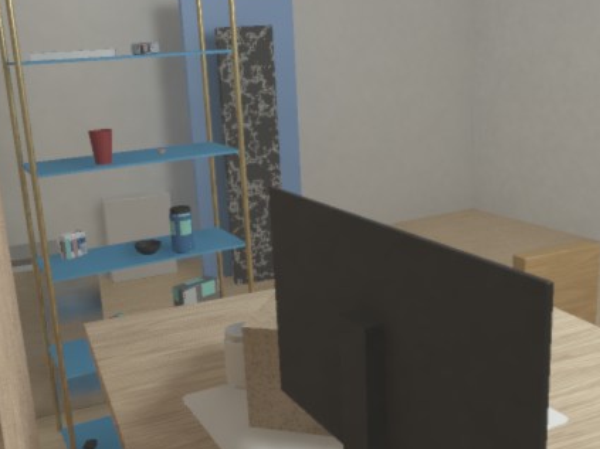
- Say how much deeper point (190, 384) sits than the monitor seen at (413, 393). Use centimeters.
- approximately 52.4 centimeters
- How far from the camera would you say point (100, 431) is? Use centimeters.
- approximately 239.2 centimeters
- the depth at point (236, 359)? Use centimeters.
- approximately 124.3 centimeters
- depth check: point (335, 446) vs point (597, 353), which is farther
- point (597, 353)
